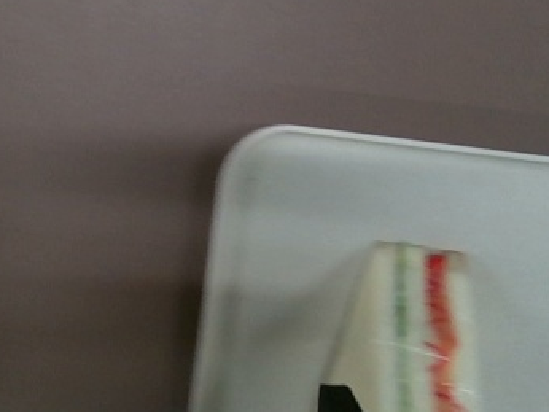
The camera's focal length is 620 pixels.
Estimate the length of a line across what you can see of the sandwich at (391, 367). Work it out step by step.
Real size ≈ 8.0 cm
Edge pixels: (328, 367), (476, 367)
Size in pixels = 476 − 328 = 148 px
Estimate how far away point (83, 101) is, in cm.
32.5
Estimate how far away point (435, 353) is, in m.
0.300
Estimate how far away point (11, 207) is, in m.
0.338
